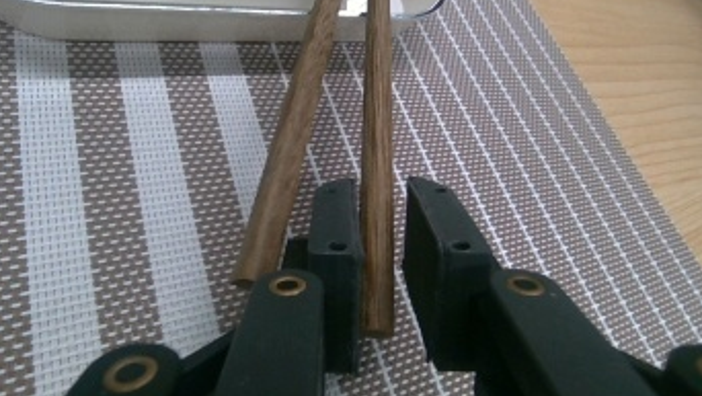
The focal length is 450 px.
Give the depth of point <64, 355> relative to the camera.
Approximately 3.3 in.
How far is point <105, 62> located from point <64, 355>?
Approximately 2.9 in.
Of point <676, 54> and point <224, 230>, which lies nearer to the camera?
Point <224, 230>.
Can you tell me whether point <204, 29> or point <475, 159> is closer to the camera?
Point <204, 29>.
